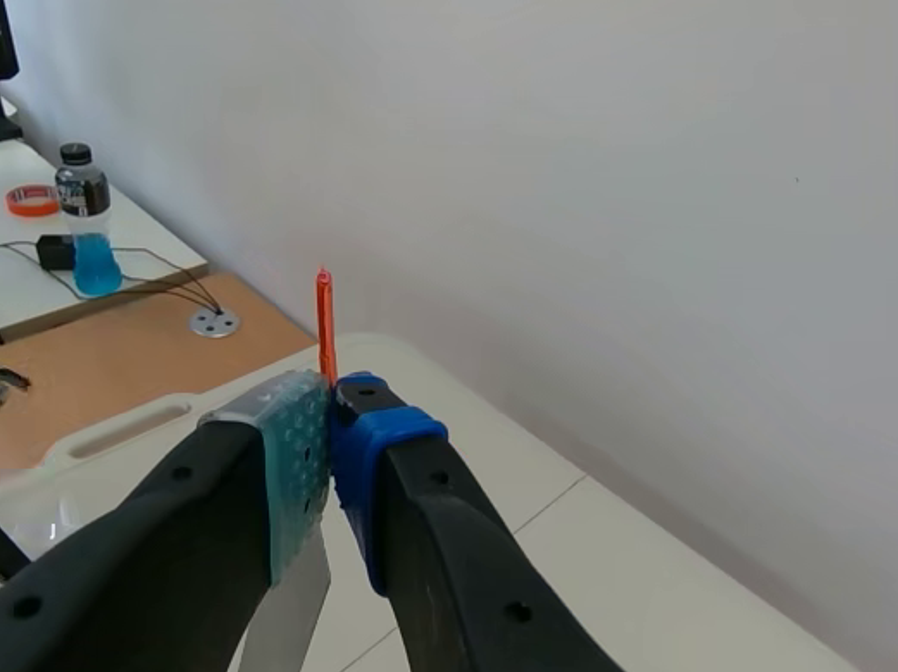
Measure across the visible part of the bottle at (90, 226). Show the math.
Actual span ≈ 22.4 cm
Edge pixels: (74, 144), (103, 293)
Apparent span = √((103 − 74)² + (293 − 144)²) = 152 px
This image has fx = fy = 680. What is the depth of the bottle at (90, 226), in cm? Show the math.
Depth = focal length × actual span / apparent span = 680 × 22.4 / 152 = 100.2 cm
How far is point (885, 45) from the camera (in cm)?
44.0
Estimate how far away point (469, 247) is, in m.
0.759
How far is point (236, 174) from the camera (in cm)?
102.9
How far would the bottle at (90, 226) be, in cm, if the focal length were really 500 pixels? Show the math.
Depth = focal length × actual span / apparent span = 500 × 22.4 / 152 = 73.7 cm
